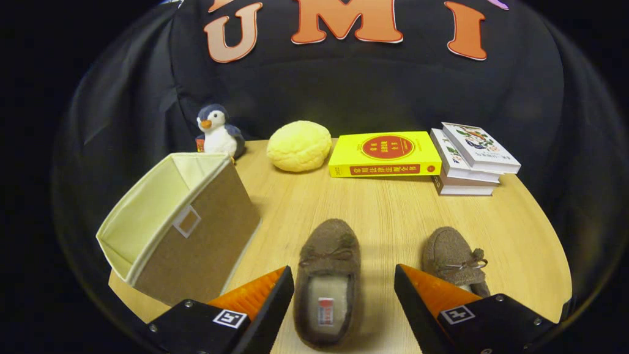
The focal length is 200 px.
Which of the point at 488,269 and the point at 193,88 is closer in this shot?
the point at 488,269

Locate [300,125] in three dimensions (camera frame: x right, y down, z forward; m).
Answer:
(-0.039, -0.155, 0.508)

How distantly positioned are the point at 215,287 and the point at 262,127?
0.724 metres

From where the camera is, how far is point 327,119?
0.723m

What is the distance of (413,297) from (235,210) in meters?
0.300

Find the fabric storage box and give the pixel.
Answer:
(181, 226)

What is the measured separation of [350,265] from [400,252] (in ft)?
0.439

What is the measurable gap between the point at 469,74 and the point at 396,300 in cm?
79.8

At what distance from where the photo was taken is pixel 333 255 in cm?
22.3

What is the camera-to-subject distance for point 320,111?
0.711 m

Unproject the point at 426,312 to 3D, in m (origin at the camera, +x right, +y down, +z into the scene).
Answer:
(0.052, 0.077, 0.065)

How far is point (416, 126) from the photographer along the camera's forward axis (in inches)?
25.20

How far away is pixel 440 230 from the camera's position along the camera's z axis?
257 mm

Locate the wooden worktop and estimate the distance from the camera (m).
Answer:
(387, 217), 0.365 m

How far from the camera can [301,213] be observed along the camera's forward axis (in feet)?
1.327

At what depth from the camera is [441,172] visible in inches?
16.04

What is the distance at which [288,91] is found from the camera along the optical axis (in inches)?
27.32

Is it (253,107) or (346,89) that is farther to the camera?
(253,107)

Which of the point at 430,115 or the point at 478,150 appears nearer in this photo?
the point at 478,150
